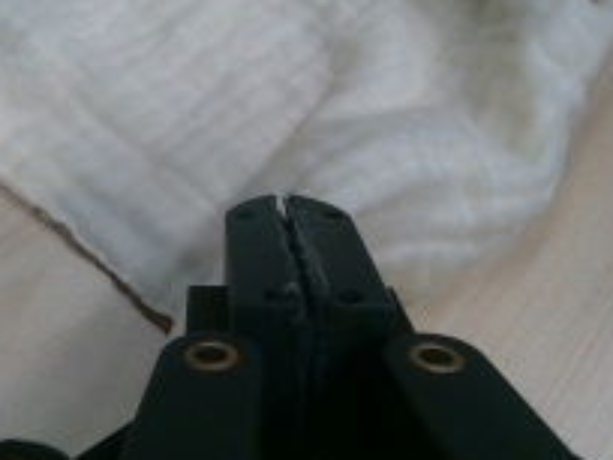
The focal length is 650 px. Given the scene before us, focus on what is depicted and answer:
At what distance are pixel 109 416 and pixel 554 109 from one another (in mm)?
116

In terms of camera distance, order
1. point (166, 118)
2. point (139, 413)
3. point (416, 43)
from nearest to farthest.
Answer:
point (139, 413)
point (166, 118)
point (416, 43)

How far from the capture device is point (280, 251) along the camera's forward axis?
3.63 inches

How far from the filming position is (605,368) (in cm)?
14.9

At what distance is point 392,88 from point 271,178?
0.047 meters

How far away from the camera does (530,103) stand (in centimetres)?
15.3

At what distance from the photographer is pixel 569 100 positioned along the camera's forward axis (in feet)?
0.525

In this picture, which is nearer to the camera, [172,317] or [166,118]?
[172,317]

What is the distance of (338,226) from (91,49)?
10.0cm

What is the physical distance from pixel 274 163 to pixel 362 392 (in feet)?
0.261

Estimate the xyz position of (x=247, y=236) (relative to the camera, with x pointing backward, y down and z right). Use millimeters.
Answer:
(-96, 1, -9)

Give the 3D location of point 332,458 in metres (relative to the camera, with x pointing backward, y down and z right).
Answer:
(-0.082, 0.028, 0.003)

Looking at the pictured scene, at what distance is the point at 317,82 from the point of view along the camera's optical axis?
6.72 inches

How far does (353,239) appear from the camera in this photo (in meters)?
0.095

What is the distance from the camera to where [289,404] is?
3.17 inches

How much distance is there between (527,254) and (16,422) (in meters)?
0.118

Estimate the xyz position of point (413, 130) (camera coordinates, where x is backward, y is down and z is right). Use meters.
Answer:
(-0.137, -0.020, 0.021)

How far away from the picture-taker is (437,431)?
2.50 inches

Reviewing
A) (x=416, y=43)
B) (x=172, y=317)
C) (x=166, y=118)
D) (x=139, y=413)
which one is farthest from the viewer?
(x=416, y=43)

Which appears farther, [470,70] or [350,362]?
[470,70]

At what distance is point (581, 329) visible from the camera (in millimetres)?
153

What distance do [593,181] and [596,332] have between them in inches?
1.55

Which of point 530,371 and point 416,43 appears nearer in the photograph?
point 530,371
